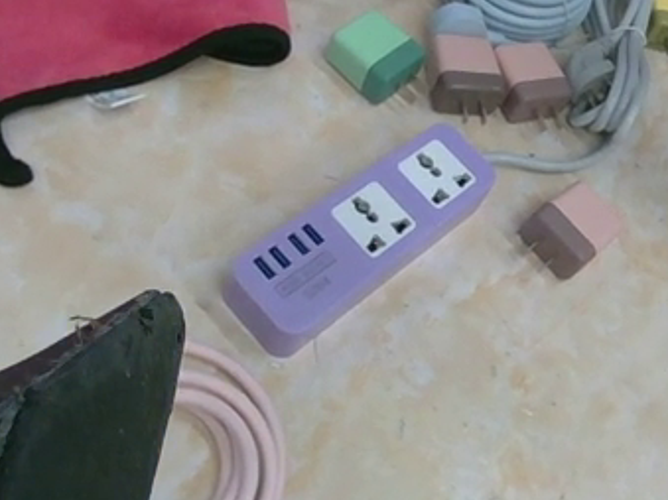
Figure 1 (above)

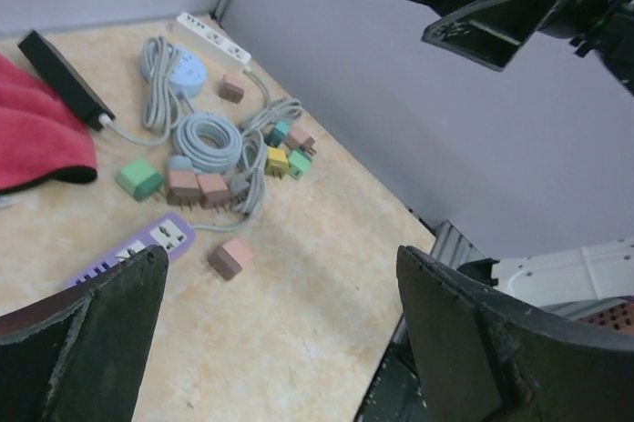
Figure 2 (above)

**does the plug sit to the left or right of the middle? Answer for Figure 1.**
right

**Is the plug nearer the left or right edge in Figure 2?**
left

